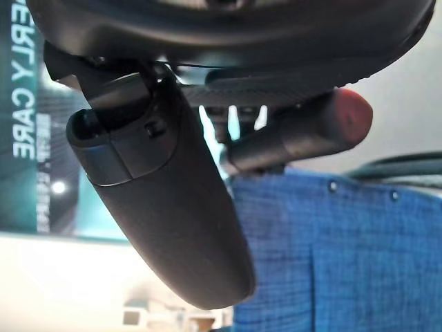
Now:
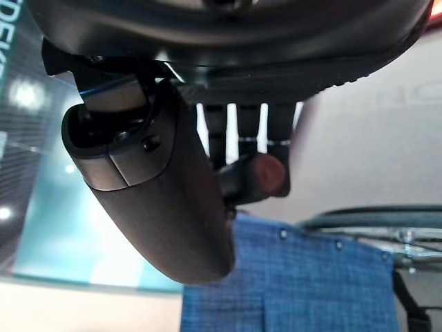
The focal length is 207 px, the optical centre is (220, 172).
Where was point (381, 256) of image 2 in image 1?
[440, 205]
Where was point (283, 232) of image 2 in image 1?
[333, 184]
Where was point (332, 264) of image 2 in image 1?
[385, 215]
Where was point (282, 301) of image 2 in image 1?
[331, 251]
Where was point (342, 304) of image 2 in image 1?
[394, 254]
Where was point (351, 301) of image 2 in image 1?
[405, 251]
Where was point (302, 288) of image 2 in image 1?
[351, 239]
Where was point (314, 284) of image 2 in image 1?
[365, 235]
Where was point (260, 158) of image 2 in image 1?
moved
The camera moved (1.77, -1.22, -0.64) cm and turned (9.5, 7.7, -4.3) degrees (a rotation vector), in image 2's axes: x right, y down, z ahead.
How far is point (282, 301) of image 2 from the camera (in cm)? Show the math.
Same point in image 1: (331, 251)
Lens distortion: small
Without the rotation = (331, 251) rotated by (-9.5, -7.7, 4.3) degrees = (297, 295)
Shift in x = 297 - 282 = 15 px
Pixels from centre = 297 - 220 = 77 px
Depth = (focal length × move right - pixels from centre × move ahead) / shift = (207 × 1.77 - 77 × (-0.64)) / 15 = (366.39 - (-49.28)) / 15 = 415.67 / 15 = 27.7 cm
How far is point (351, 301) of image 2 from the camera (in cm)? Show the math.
Same point in image 1: (405, 251)
Lens distortion: small
Without the rotation = (405, 251) rotated by (-9.5, -7.7, 4.3) degrees = (365, 295)
Shift in x = 365 - 351 = 14 px
Pixels from centre = 365 - 220 = 145 px
Depth = (focal length × move right - pixels from centre × move ahead) / shift = (207 × 1.77 - 145 × (-0.64)) / 14 = (366.39 - (-92.8)) / 14 = 459.19 / 14 = 32.8 cm
